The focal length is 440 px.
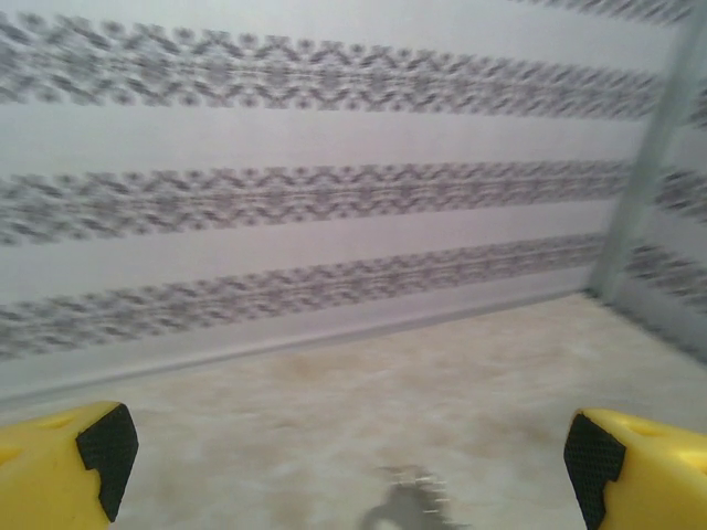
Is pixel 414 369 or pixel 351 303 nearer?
pixel 414 369

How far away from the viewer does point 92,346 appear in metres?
0.502

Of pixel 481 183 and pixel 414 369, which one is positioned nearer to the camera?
pixel 414 369

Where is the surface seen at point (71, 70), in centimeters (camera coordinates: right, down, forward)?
(-24.5, -17.7, 38.3)

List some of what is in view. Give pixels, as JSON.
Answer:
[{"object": "blurred keyring", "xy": [411, 509]}]

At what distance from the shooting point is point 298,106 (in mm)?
480

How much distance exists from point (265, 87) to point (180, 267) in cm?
22.4

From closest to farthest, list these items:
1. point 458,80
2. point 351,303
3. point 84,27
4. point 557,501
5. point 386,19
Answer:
point 84,27, point 557,501, point 386,19, point 458,80, point 351,303

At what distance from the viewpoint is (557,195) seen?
27.95 inches

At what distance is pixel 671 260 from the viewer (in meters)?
0.731

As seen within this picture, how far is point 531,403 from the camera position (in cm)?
53.0

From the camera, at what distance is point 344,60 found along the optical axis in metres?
0.477

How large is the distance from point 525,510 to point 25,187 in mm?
561

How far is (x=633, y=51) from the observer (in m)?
0.637

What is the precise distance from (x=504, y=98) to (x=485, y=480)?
47.3cm

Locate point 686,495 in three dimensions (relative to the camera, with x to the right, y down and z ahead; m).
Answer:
(0.050, 0.033, 0.063)

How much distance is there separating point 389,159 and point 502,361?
0.315 meters

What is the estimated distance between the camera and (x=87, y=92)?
1.296ft
